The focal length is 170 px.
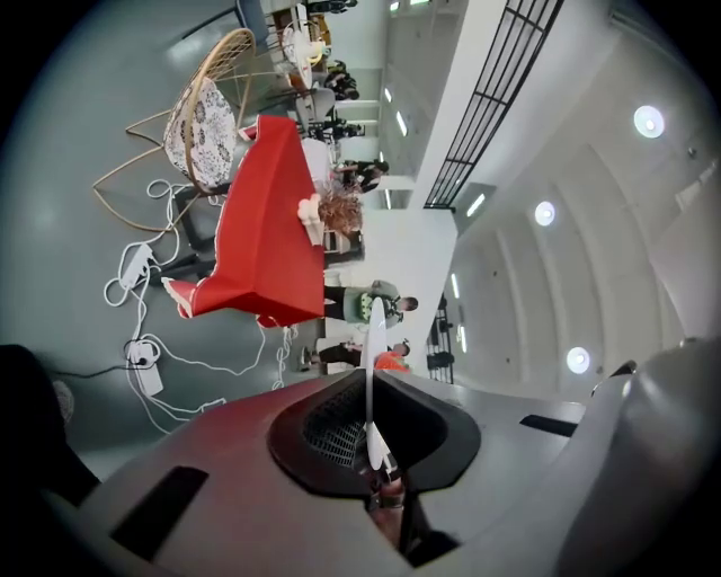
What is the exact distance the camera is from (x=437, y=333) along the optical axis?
16.896 feet

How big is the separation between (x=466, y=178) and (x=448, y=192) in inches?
24.28

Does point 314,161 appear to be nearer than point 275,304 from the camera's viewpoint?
No

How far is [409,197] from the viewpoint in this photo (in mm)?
3952

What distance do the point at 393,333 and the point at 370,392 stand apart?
3.57 metres

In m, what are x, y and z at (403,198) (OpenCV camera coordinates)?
(1.045, -2.361, 4.227)

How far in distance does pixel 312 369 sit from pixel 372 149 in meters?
5.91

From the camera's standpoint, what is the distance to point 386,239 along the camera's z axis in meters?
3.94

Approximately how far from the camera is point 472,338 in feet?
16.96

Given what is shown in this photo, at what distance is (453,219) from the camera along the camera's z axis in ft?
14.07

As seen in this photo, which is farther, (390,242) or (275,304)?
(390,242)

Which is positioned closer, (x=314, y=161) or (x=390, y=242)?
(x=314, y=161)

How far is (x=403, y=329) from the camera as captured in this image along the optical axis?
3525 millimetres

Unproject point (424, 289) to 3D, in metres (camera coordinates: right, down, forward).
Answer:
(1.342, 0.058, 3.742)

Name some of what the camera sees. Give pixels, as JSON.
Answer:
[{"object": "plate", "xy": [373, 338]}]

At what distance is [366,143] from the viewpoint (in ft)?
14.26

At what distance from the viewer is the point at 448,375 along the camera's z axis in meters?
4.87

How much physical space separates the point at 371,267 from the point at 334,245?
1206mm
